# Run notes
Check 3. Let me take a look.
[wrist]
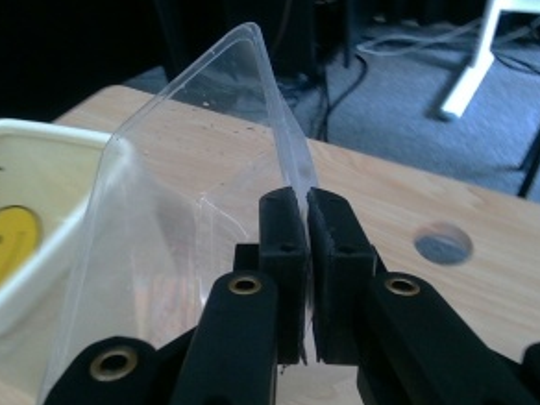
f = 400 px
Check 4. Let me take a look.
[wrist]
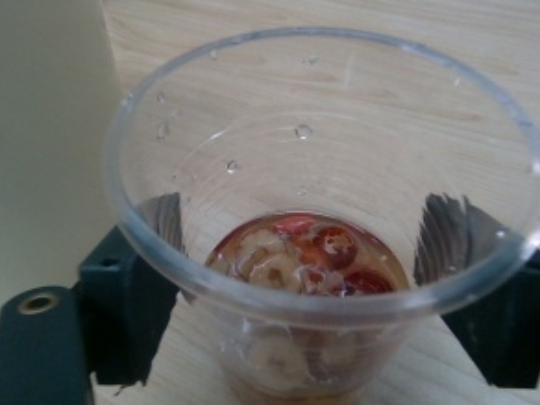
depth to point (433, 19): 0.3 meters
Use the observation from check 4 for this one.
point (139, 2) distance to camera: 0.3 meters
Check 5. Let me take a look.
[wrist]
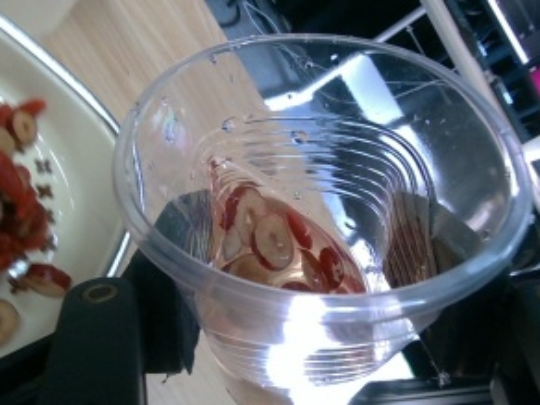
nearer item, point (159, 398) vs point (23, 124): point (23, 124)
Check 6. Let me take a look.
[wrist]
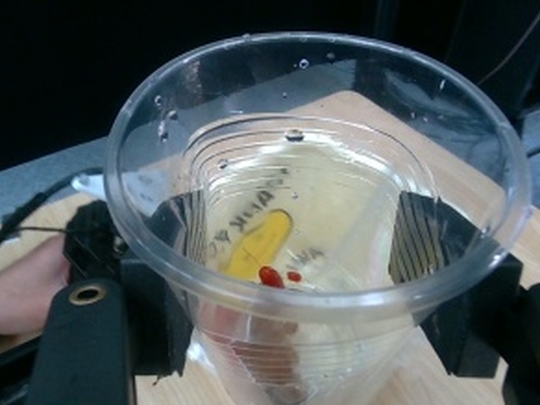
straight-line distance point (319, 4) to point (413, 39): 0.4 meters
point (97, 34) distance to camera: 1.1 meters
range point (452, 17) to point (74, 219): 1.4 meters
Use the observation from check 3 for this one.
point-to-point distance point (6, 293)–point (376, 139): 1.4 meters
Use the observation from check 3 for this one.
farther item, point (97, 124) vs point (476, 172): point (476, 172)
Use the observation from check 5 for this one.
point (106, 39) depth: 0.4 meters
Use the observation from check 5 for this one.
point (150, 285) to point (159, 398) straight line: 0.2 meters
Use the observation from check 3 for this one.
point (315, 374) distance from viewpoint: 0.3 meters
